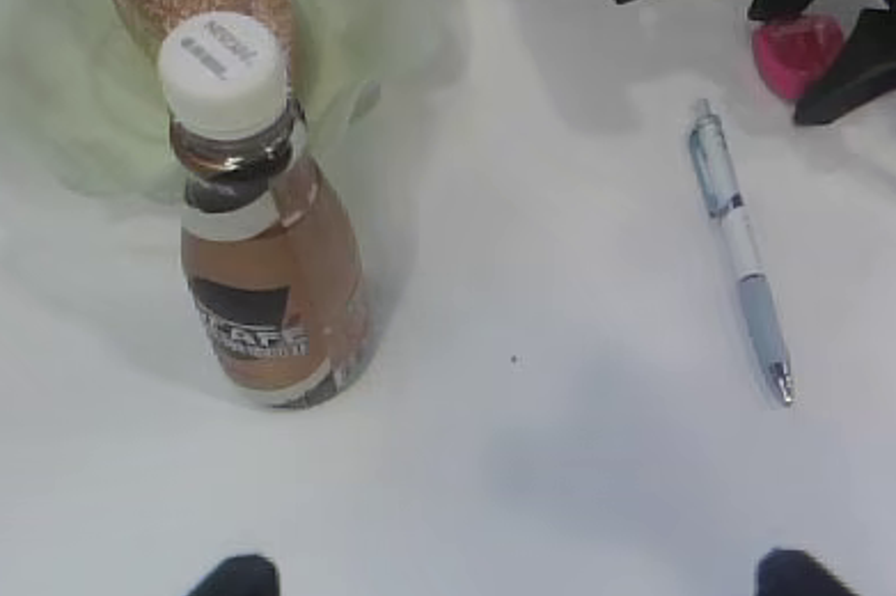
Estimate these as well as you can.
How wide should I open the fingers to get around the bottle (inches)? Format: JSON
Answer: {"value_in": 2}
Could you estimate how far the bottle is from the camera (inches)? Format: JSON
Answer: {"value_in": 13}
